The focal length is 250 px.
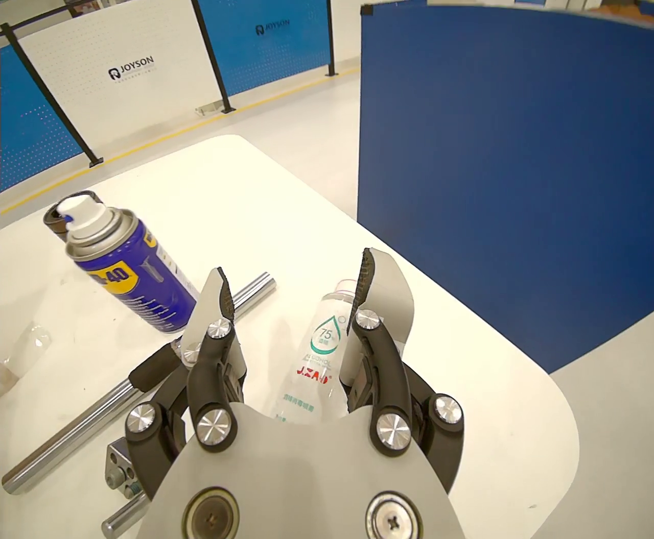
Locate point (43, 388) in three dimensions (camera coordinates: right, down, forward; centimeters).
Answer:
(-21.4, 9.6, 18.1)

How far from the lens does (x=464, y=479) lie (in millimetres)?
122

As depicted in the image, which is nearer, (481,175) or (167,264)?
(167,264)

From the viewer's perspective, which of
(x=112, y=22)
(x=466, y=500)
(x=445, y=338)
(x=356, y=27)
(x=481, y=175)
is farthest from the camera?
(x=356, y=27)

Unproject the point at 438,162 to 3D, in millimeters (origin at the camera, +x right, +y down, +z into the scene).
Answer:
(241, -202, 466)

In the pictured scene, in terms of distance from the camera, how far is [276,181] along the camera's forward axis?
1.091 feet

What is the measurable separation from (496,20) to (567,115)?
6.08 inches

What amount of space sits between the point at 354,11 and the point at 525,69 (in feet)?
10.951

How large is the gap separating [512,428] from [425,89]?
0.496 m

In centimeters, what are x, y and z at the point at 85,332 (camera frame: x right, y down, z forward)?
(-20.2, 5.8, 21.2)

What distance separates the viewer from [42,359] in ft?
0.648

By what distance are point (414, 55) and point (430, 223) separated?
33.1cm

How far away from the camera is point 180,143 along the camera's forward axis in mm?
2052

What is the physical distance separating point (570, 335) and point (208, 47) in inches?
118.05

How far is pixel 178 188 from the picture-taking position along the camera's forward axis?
1.153ft

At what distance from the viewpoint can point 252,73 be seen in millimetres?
2358

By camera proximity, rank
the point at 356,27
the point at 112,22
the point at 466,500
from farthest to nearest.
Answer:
the point at 356,27 → the point at 112,22 → the point at 466,500

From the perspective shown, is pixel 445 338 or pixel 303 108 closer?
pixel 445 338

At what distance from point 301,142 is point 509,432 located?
1977 mm

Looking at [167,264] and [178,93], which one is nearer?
[167,264]

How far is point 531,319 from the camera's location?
18.79 inches

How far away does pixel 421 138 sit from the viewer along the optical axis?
0.470 meters

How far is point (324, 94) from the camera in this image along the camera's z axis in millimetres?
2445
